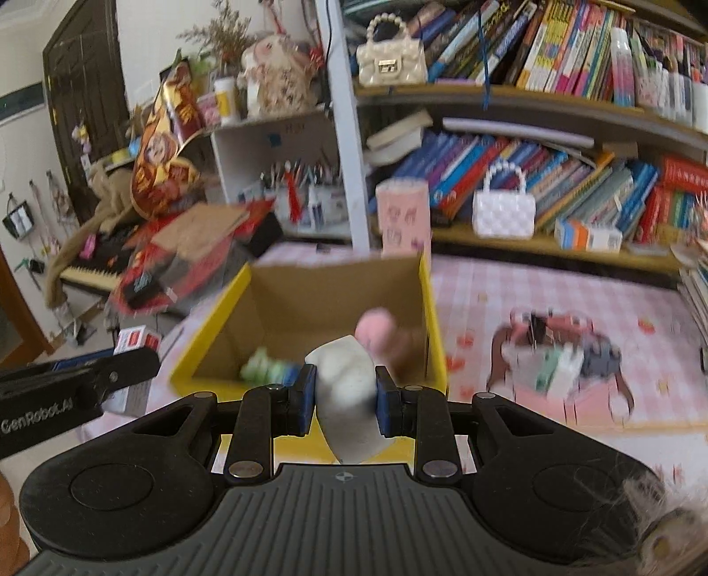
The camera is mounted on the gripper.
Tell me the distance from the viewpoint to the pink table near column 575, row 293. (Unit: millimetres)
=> Approximately 476 mm
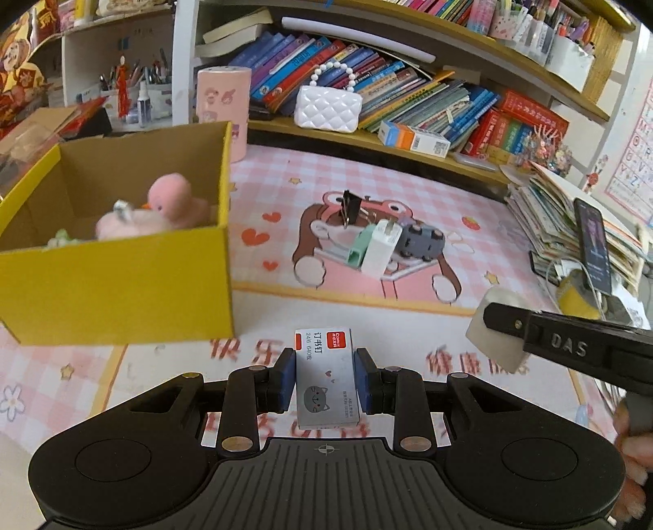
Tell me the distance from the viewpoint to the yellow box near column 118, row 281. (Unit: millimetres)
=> Approximately 171 mm
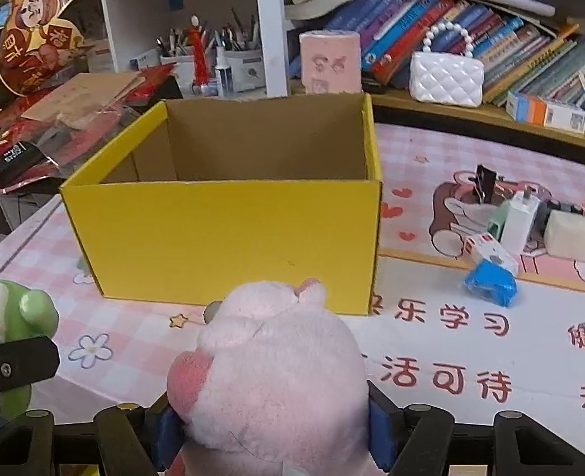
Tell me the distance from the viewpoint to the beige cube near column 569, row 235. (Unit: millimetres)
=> Approximately 366 mm
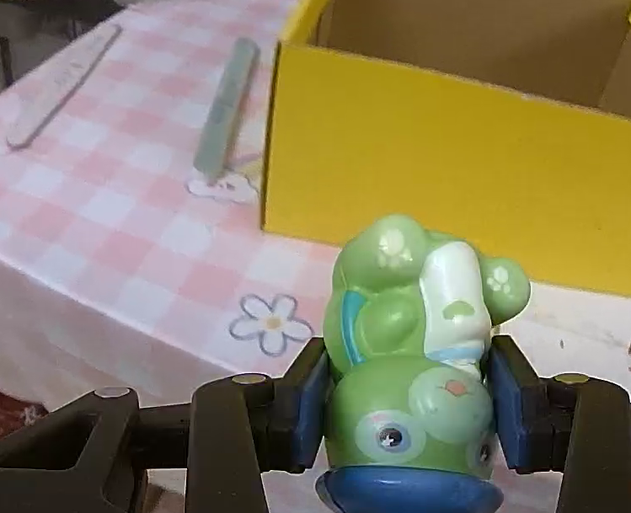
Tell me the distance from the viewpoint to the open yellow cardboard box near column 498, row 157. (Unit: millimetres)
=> Approximately 300 mm
